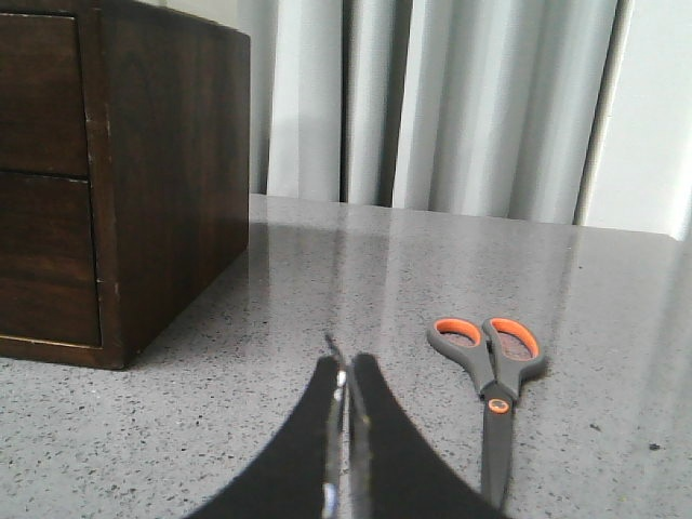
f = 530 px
How far forward until the jaws are level with the scissors near <491, 374>? I need it in centimetres. Format: JSON
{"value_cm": 17.6}
Is the scissors near <491, 374> left or right of the gripper, and by how much? I need it in centimetres. Format: JSON Use signs: + is right.
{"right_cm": 8.8}
